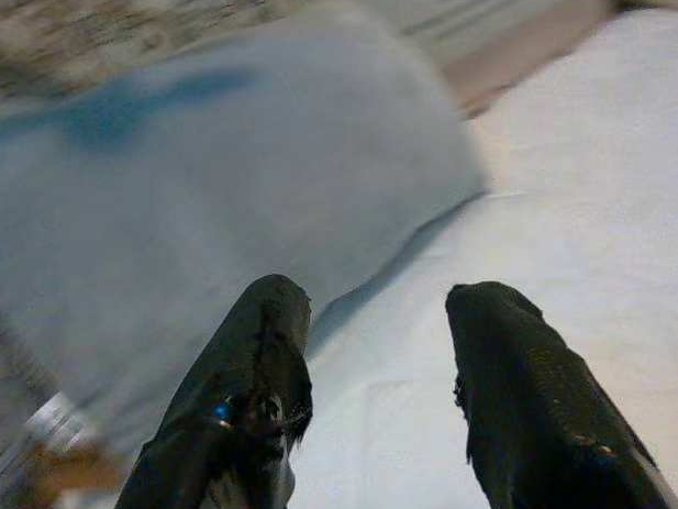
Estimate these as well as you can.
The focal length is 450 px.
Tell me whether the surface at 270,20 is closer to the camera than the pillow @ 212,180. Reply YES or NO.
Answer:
NO
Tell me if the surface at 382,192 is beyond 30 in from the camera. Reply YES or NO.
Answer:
NO
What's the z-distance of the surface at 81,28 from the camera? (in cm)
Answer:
33.4 cm, roughly.
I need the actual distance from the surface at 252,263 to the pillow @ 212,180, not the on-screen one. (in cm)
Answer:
It comes to 5.9 cm.
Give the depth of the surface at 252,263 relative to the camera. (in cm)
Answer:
Somewhere near 28.0 cm.
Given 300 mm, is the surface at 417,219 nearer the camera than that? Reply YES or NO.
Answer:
NO
